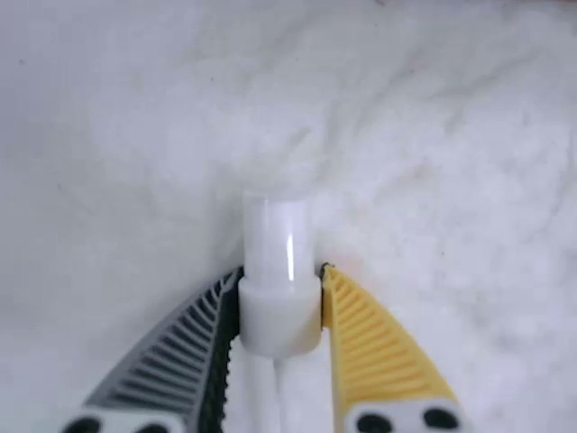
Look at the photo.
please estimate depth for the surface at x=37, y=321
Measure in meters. 0.121 m.
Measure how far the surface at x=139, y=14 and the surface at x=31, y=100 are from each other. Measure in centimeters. 3.7 cm.
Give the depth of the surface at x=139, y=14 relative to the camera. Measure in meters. 0.108 m.
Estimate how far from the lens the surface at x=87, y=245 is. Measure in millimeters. 118 mm.
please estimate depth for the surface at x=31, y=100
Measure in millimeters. 109 mm.
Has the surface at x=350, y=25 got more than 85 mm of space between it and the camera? Yes.
